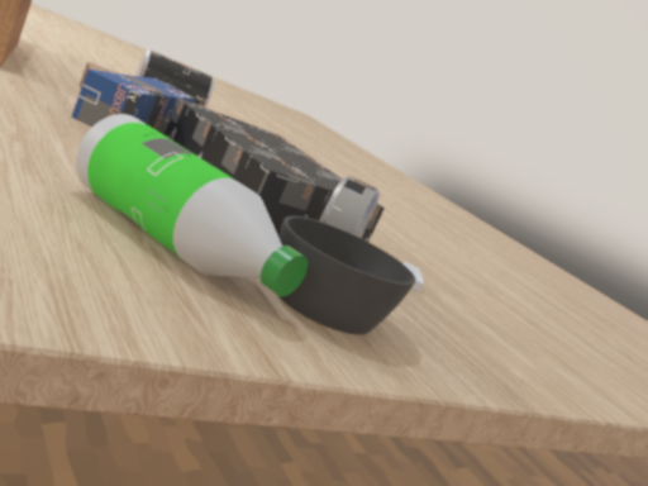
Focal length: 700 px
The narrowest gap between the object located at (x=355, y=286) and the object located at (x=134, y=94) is 29 centimeters.
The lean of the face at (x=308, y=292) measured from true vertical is 18 degrees.
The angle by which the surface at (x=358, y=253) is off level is 80 degrees.
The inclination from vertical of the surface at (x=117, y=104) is 0 degrees.
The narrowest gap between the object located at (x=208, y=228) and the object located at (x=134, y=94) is 19 centimeters.
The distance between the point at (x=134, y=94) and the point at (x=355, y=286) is 39 centimeters.
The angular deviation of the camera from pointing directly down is 77 degrees.
